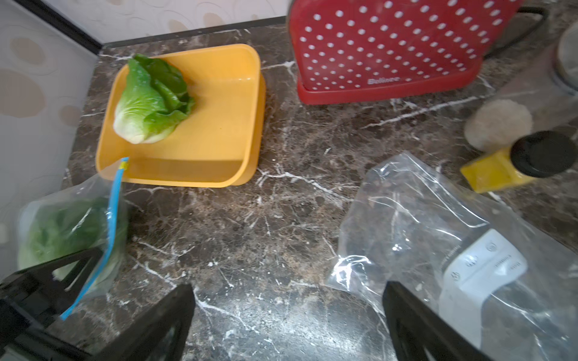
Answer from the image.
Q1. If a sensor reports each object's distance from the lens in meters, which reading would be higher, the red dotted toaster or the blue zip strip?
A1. The blue zip strip.

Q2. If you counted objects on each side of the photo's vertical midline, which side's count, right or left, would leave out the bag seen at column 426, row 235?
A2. Left.

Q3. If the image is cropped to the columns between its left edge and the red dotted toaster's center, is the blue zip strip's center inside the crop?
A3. Yes.

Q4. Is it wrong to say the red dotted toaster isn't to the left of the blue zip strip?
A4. No.

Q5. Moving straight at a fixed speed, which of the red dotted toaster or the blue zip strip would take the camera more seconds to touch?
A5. The blue zip strip.

